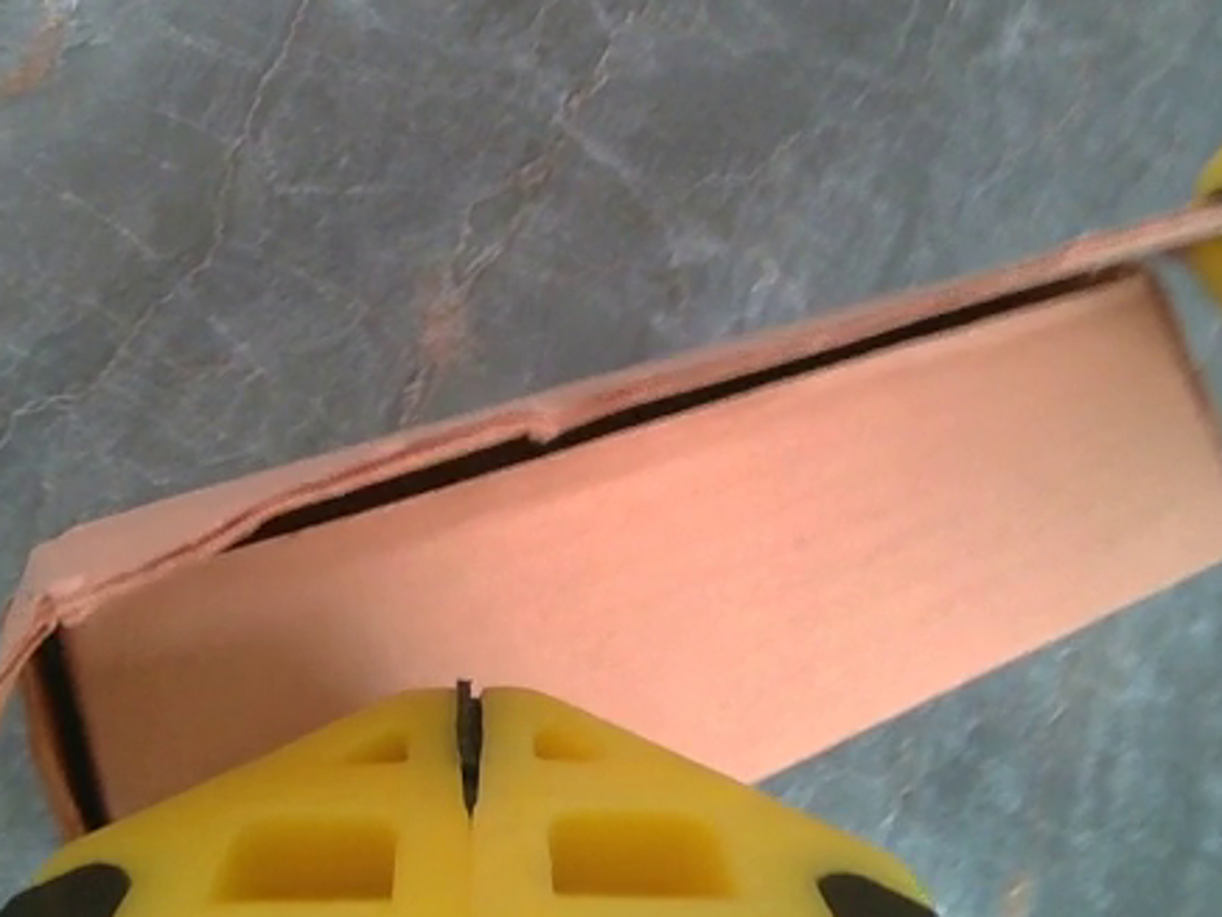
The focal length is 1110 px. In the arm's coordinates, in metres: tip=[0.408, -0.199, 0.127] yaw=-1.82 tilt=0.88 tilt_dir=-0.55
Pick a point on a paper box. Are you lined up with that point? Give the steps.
Paper box: at (744, 548)
Where the gripper would land if it went straight down: (260, 764)
Gap right in the image ≈ 0.038 m
Gap up in the image ≈ 0.021 m
Image right, in the arm's axes = (cos(yaw), sin(yaw)) = (cos(-1.82), sin(-1.82)) = (-0.247, -0.969)
Image up, in the arm's axes = (-sin(yaw), cos(yaw)) = (0.969, -0.247)
Move = gap right × image right + gap up × image up = 0.038 × (-0.247, -0.969) + 0.021 × (0.969, -0.247) = (0.011, -0.042) m
New position = tip + move = (0.408, -0.199) + (0.011, -0.042) = (0.419, -0.241) m
Length of the move = √(0.011² + (-0.042)²) = 0.043 m
Lined up (within 0.02 m)? 0.043 ≥ 0.02, so no
